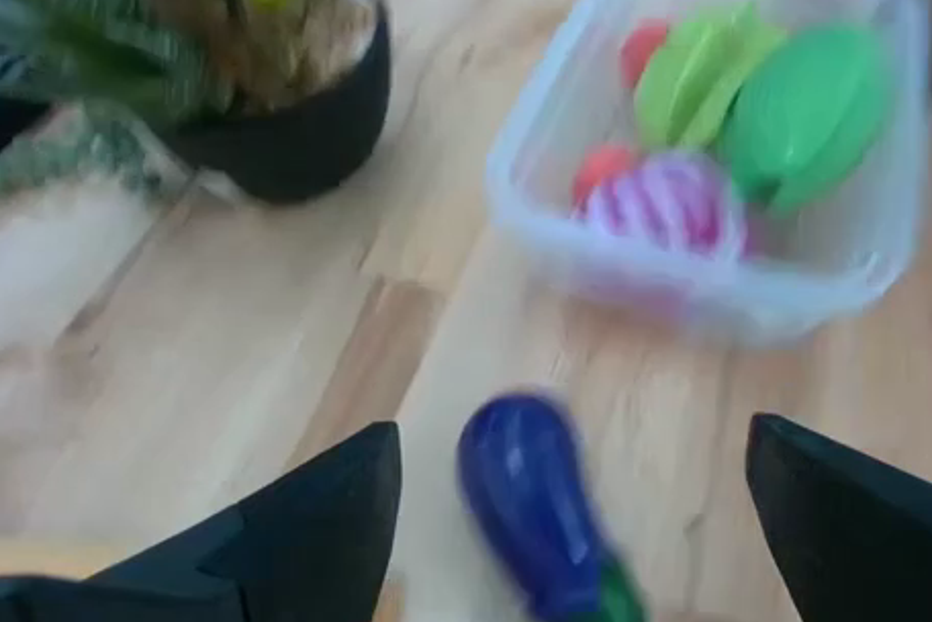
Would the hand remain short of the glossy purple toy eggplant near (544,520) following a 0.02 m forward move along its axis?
yes
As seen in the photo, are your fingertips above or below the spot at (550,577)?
above
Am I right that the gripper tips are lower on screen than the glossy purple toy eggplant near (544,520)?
no
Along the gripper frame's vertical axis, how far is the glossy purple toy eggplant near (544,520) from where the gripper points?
down by 0.046 m
